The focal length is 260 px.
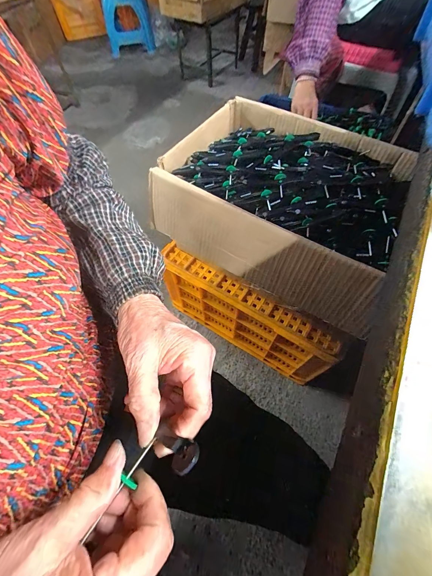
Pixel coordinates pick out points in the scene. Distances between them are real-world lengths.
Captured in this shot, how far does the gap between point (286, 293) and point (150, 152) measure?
138.5 centimetres

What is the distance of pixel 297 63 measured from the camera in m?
0.80

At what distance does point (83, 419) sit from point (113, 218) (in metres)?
0.20

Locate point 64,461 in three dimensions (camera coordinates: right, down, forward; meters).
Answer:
(-0.120, 0.137, 0.203)

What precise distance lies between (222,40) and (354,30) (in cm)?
181.9

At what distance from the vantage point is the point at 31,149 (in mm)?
195

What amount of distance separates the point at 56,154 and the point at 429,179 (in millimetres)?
327

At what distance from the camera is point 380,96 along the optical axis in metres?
0.98

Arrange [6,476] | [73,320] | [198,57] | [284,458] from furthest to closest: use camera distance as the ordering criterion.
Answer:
[198,57] > [284,458] > [73,320] > [6,476]

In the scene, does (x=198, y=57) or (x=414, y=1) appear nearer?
(x=414, y=1)

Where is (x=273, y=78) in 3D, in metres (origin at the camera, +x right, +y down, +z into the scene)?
(0.356, -1.302, 1.615)

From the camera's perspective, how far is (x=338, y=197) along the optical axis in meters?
0.39

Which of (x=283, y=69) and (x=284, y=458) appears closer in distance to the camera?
(x=284, y=458)

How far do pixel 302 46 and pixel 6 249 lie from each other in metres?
0.98

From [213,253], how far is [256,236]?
0.10 meters

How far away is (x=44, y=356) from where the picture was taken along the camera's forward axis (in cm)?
17.6

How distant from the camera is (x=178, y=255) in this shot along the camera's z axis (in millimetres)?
664

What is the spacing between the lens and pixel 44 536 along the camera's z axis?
0.431 feet

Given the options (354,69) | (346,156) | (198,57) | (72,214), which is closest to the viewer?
(72,214)

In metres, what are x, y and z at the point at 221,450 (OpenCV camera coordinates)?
(0.007, 0.227, 0.362)

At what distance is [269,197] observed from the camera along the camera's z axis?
40.8 centimetres

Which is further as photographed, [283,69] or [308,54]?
[283,69]

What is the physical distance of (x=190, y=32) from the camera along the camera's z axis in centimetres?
195.7
